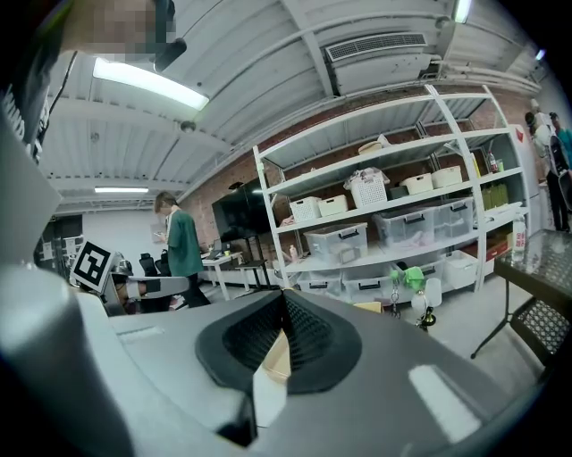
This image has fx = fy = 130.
Question: What depth does the camera see point column 378, row 256 at?
1. 54 cm 2. 96 cm
Answer: 2.

Question: Taking 67 cm as the threshold, is point column 347, row 239 beyond it from the camera?
1. Yes 2. No
Answer: 1.

Question: From the camera's point of view, how much farther is point column 222, row 206 than point column 382, row 241?
1. 70 cm 2. 46 cm
Answer: 1.

Question: Camera distance of point column 268, row 194?
1. 91 cm 2. 136 cm
Answer: 2.

Question: Give me the range from the camera to point column 403, row 168.
1. 66 cm 2. 36 cm 3. 19 cm 4. 121 cm
Answer: 4.

Question: If I'm looking through this camera, how far away is point column 322, row 162?
1. 310 cm 2. 1111 cm 3. 587 cm 4. 164 cm
Answer: 4.

Question: Distance, point column 378, row 256 to point column 347, row 239?
1. 84 cm 2. 51 cm 3. 31 cm
Answer: 3.

Question: Kindly provide the distance between point column 382, row 241 and point column 222, row 206.
1. 425 cm 2. 214 cm
Answer: 2.

